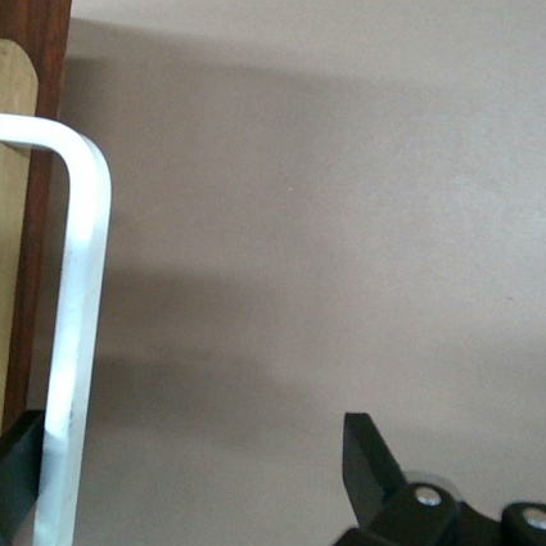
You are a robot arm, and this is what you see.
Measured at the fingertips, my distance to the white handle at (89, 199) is 0.087 m.
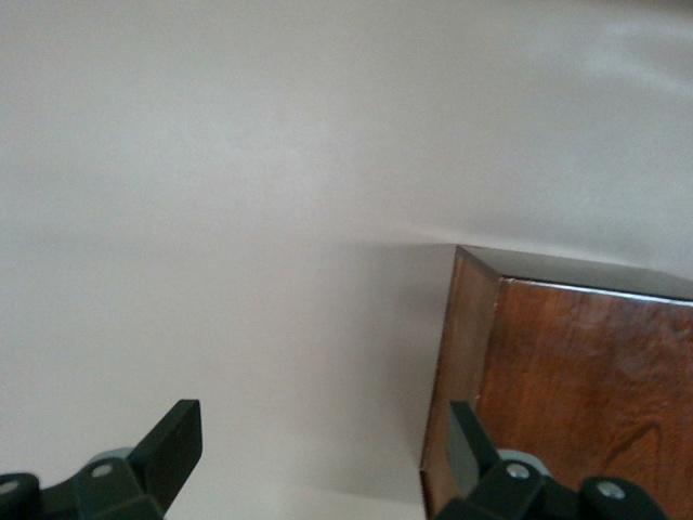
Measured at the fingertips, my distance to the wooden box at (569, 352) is 0.288 m.
